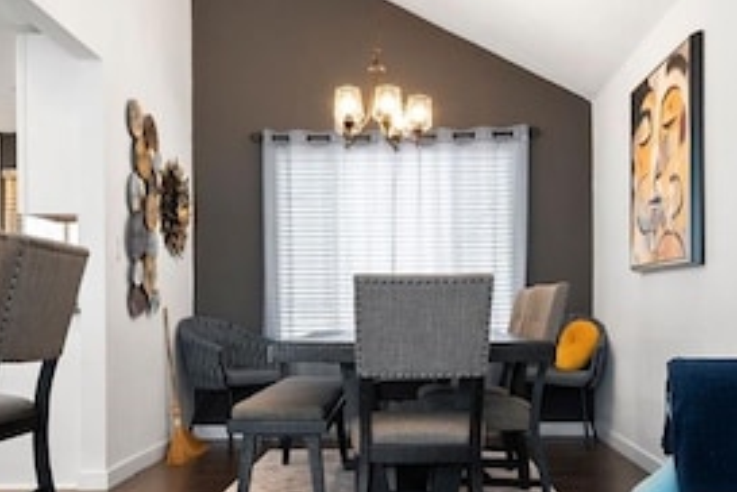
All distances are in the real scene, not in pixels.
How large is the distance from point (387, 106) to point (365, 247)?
1.73 metres

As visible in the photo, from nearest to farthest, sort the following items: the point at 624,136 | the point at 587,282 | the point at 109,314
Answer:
the point at 109,314 < the point at 624,136 < the point at 587,282

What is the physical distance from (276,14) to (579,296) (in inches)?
119

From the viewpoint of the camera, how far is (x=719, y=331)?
333 cm

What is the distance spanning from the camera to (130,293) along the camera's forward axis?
4455 mm

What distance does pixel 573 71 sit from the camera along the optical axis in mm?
5432

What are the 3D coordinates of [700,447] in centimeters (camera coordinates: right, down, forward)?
(78, 47, 177)

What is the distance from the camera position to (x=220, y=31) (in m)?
6.01

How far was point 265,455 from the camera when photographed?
4.85 m

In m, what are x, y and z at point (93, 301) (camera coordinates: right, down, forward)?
(-1.37, 0.29, 4.00)

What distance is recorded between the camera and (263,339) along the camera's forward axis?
566 centimetres

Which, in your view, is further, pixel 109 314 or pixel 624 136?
pixel 624 136

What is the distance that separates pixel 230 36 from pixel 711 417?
4972 millimetres

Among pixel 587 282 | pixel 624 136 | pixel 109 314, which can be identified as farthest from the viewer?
pixel 587 282

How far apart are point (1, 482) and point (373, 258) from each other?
289 cm

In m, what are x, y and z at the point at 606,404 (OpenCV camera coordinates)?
(1.62, 1.08, 5.22)

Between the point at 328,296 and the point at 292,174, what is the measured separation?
92 centimetres

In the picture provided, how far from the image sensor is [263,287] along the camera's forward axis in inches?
230

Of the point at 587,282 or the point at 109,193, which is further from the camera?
the point at 587,282

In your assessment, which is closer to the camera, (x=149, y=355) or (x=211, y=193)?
(x=149, y=355)

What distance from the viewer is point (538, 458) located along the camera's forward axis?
3329 mm

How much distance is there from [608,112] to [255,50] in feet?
8.46

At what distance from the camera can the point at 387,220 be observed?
19.2ft
